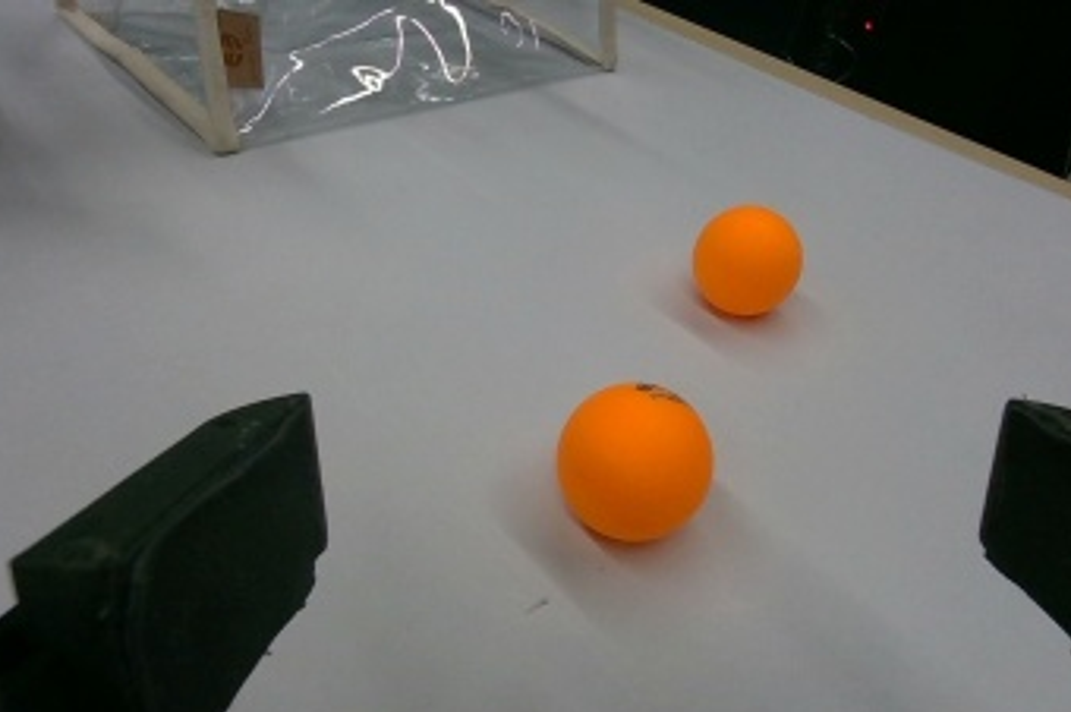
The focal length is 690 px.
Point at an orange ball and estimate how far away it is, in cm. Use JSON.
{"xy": [634, 442], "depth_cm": 16.0}
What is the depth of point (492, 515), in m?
0.184
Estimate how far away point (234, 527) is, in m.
0.067
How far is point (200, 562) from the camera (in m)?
0.061
